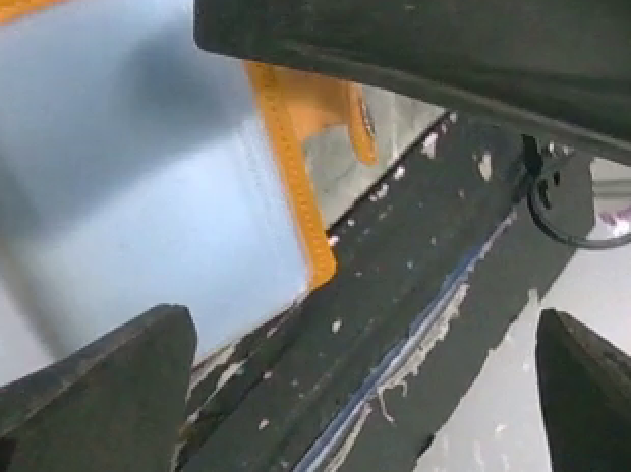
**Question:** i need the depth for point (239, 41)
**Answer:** 12.1 cm

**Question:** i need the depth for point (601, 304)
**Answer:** 44.4 cm

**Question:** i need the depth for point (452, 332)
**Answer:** 32.0 cm

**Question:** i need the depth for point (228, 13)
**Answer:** 11.9 cm

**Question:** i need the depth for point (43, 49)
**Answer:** 16.9 cm

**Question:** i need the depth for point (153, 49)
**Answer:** 18.5 cm

